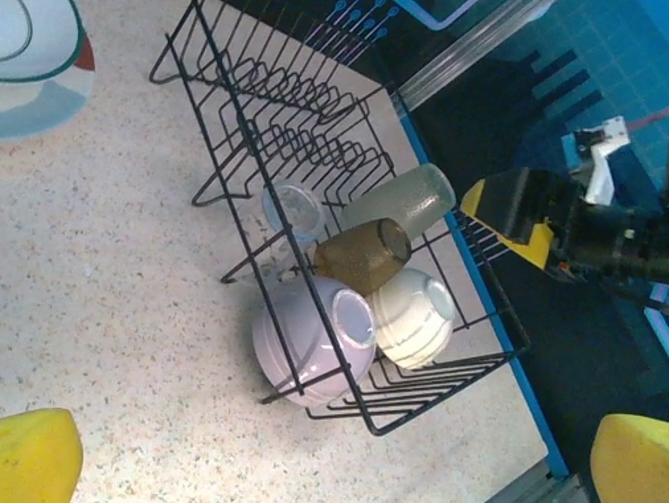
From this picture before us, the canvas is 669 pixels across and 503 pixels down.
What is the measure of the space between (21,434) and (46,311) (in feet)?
0.96

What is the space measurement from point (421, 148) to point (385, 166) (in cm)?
21.1

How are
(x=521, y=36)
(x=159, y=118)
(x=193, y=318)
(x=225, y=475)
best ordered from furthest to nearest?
(x=521, y=36), (x=159, y=118), (x=193, y=318), (x=225, y=475)

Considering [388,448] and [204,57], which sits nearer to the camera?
[388,448]

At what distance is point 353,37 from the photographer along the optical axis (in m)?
0.85

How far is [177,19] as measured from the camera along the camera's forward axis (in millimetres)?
604

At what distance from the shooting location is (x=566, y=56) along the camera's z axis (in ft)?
2.79

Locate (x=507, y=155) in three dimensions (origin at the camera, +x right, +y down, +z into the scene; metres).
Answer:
(0.304, -0.169, 0.910)

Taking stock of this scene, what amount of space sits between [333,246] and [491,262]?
48.4cm

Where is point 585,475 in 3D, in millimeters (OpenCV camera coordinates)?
(390, 349, 800)

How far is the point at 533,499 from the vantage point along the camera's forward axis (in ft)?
2.23

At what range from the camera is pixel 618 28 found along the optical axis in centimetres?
80.3

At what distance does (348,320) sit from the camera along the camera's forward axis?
0.42 metres

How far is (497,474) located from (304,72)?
61.9 cm

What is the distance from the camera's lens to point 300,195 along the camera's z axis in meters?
0.43

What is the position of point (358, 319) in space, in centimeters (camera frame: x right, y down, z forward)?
(2.0, 5.7, 42.9)

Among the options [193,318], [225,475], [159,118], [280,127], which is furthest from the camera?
[280,127]

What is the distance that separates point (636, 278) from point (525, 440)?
41.7 centimetres

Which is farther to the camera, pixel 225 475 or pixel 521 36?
pixel 521 36

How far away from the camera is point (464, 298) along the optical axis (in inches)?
31.95

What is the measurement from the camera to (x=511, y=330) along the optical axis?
882mm

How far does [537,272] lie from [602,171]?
0.45m

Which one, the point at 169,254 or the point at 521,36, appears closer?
the point at 169,254
